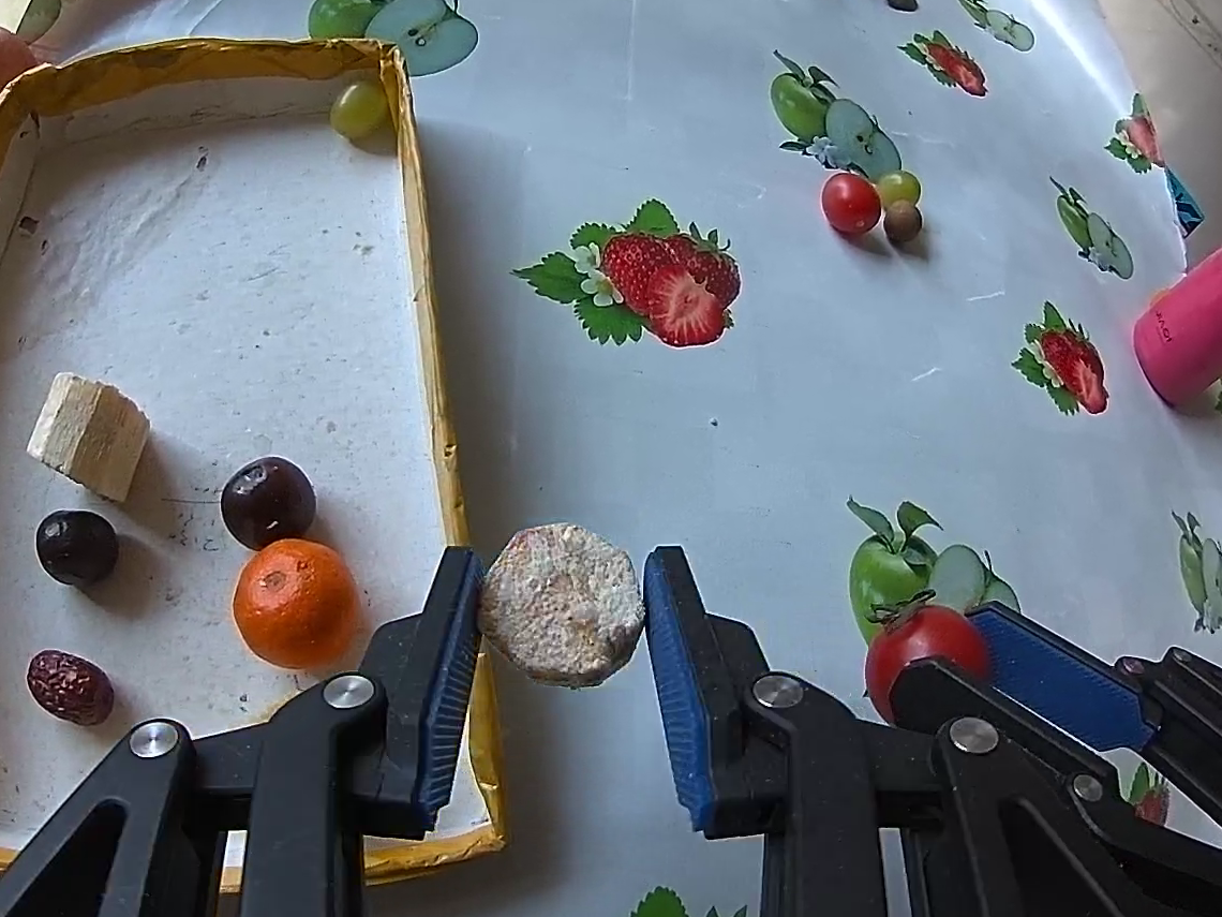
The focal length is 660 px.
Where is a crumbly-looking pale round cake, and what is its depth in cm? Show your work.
Location: (563, 618)
Edges: (490, 566), (635, 645)
Span in pixels = √((635 − 490)² + (645 − 566)²) = 165 px
Physical span ≈ 3.0 cm
Depth = focal length × physical span / span in pixels = 660 × 3.0 / 165 = 12.0 cm
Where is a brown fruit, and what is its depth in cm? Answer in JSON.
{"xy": [903, 221], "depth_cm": 29.9}
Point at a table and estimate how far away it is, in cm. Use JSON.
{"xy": [809, 444], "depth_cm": 24.2}
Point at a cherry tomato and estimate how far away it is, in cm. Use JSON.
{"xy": [849, 203], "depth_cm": 28.8}
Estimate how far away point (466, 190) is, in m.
0.265
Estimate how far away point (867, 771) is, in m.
0.061
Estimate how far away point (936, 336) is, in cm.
28.4
